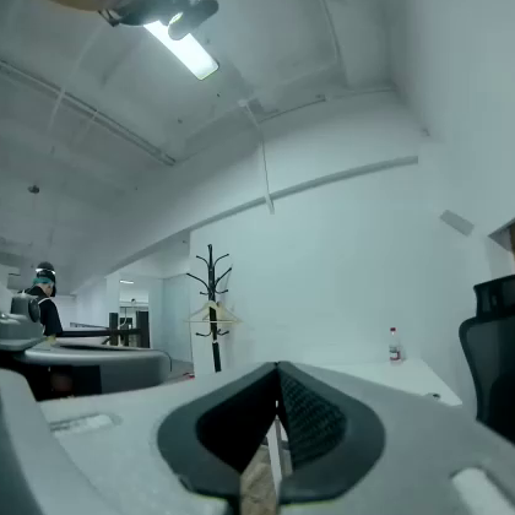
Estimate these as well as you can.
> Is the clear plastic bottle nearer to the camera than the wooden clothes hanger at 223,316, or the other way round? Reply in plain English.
Out of the wooden clothes hanger at 223,316 and the clear plastic bottle, closest to the camera is the clear plastic bottle.
